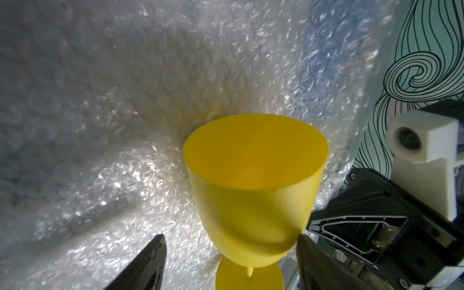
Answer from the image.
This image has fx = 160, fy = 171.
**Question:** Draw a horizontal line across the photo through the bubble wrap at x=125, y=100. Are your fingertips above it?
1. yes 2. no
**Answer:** 2

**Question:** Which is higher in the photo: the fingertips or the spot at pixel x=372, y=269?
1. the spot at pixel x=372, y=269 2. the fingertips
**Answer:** 2

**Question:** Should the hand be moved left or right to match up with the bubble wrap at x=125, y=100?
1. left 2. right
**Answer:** 1

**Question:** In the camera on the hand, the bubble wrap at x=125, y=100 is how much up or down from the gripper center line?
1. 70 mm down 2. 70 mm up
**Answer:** 2

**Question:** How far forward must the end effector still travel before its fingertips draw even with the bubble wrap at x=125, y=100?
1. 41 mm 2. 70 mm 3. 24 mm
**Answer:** 3

